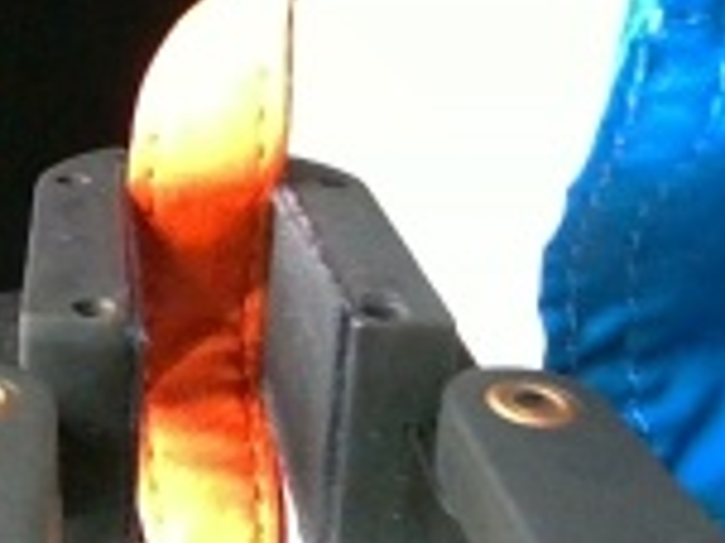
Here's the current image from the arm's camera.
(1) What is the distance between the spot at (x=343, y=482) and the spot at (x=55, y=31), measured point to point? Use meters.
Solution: 1.342
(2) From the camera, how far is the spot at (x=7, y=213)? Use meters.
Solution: 1.281
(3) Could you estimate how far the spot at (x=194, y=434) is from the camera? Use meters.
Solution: 0.128
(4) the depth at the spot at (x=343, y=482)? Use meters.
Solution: 0.091
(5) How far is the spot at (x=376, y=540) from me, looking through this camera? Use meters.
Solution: 0.093
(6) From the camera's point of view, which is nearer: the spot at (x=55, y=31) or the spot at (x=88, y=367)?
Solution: spot at (x=88, y=367)
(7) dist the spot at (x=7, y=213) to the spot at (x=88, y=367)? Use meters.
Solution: 1.276
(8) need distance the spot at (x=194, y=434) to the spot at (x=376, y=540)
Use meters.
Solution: 0.041
